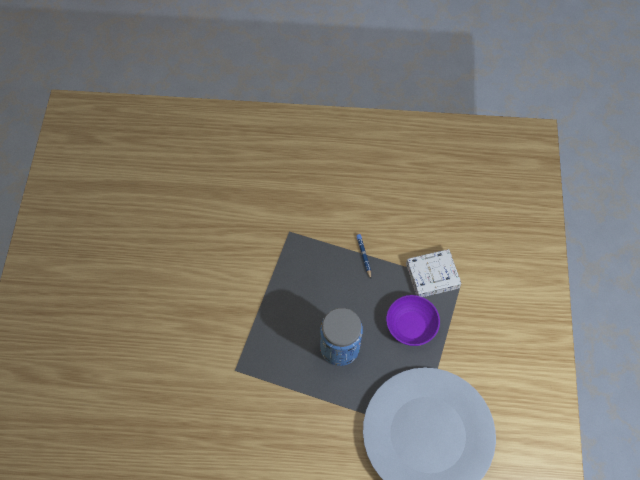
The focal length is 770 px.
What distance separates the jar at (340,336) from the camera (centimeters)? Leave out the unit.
141
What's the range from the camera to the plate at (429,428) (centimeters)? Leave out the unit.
147
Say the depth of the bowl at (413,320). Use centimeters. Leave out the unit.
156
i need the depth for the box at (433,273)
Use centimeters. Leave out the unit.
158
